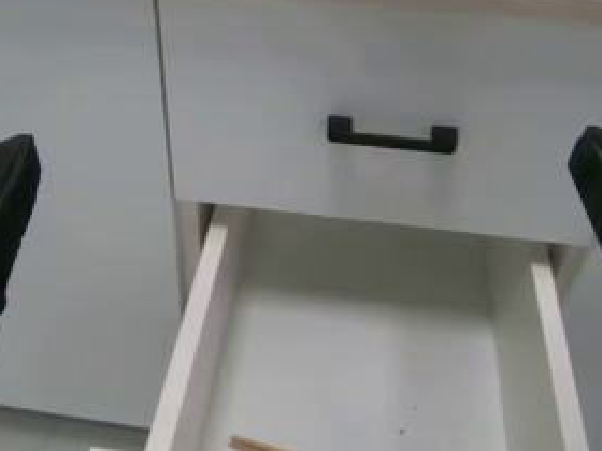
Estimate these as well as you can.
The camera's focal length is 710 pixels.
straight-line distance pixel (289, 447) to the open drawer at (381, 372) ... 12.9 cm
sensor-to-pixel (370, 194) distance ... 62.1 cm
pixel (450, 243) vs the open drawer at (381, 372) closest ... the open drawer at (381, 372)
